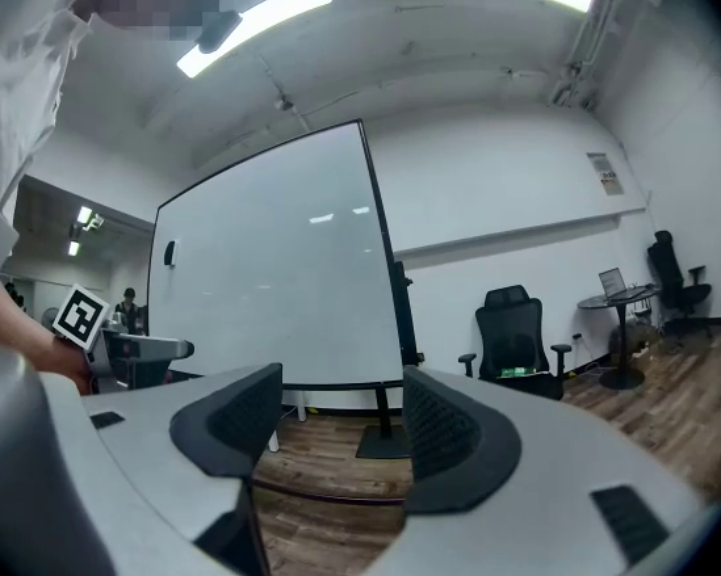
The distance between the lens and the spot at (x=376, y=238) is 564 mm.
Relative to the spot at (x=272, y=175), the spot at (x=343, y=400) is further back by 1253 mm.
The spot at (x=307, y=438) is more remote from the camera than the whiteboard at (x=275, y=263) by 902 mm.
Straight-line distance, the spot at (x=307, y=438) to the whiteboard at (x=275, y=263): 1701 mm.
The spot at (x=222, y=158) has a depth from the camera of 2007 mm.
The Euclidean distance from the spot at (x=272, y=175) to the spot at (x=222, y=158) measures 2461 mm.
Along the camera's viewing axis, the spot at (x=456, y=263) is 1748 mm out.
